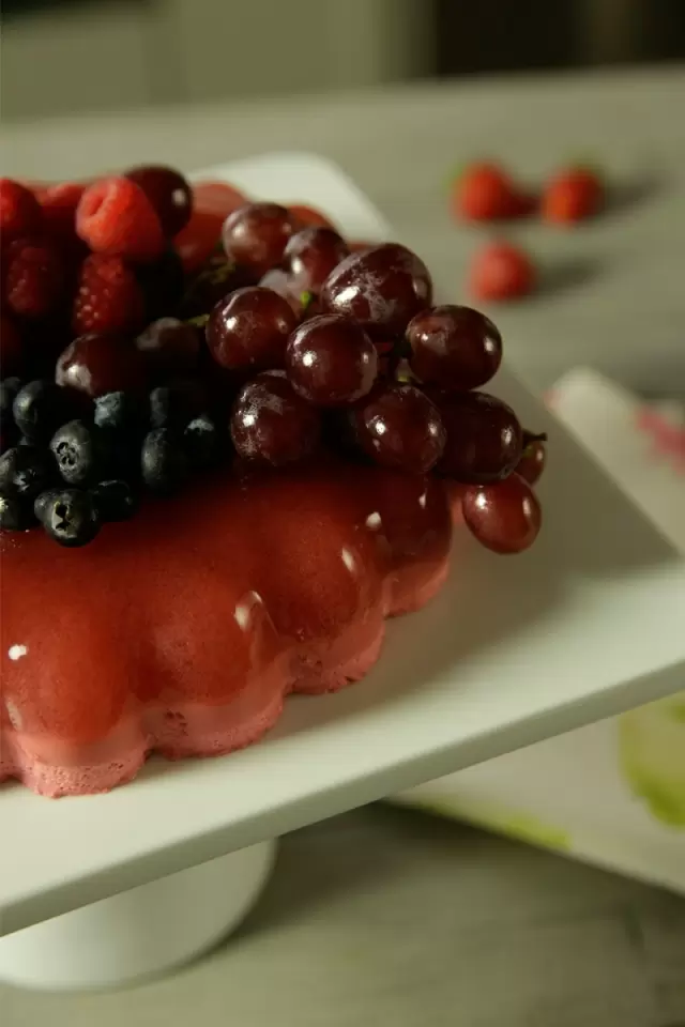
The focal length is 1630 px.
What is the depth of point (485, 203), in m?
0.671
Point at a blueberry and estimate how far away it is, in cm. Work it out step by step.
Position in the image: (163, 461)
Endpoints: (158, 428), (168, 492)
Size in the image = √((168 − 158)² + (492 − 428)²) = 65 px
Real size ≈ 1.3 cm
Distance from the camera = focal length × real size / size in the image = 1630 × 1.3 / 65 = 32.6 cm
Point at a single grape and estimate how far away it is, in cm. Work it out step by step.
Position in the image: (379, 289)
Endpoints: (321, 295), (431, 282)
Size in the image = √((431 − 321)² + (295 − 282)²) = 111 px
Real size ≈ 2.4 cm
Distance from the camera = focal length × real size / size in the image = 1630 × 2.4 / 111 = 35.2 cm
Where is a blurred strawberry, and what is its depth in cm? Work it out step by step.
Position in the image: (501, 273)
Endpoints: (469, 276), (534, 269)
Size in the image = √((534 − 469)² + (276 − 269)²) = 65 px
Real size ≈ 2.5 cm
Distance from the camera = focal length × real size / size in the image = 1630 × 2.5 / 65 = 62.7 cm
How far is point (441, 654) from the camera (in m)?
0.357
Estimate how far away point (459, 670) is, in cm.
35.1
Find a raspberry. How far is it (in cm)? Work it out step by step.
Position in the image: (119, 220)
Endpoints: (85, 192), (160, 255)
Size in the image = √((160 − 85)² + (255 − 192)²) = 98 px
Real size ≈ 2.2 cm
Distance from the camera = focal length × real size / size in the image = 1630 × 2.2 / 98 = 36.6 cm
